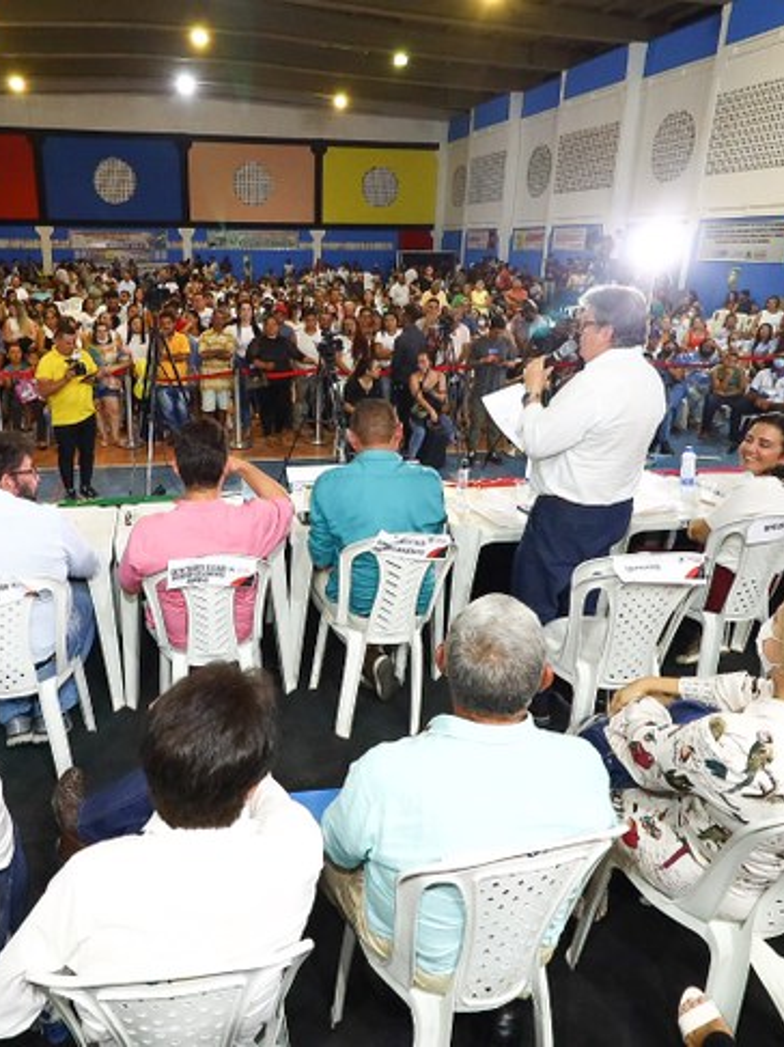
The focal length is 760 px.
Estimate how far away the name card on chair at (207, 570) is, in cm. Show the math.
Edge pixels: (165, 572), (259, 571)
Physical size ≈ 33.3 cm
Size in pixels = √((259 - 165)² + (572 - 571)²) = 94 px
Distance = focal length · physical size / size in pixels = 760 · 33.3 / 94 = 269.2 cm
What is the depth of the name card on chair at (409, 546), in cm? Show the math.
Edge pixels: (375, 544), (450, 546)
Physical size ≈ 28.7 cm
Size in pixels = √((450 - 375)² + (546 - 544)²) = 75 px
Distance = focal length · physical size / size in pixels = 760 · 28.7 / 75 = 290.8 cm
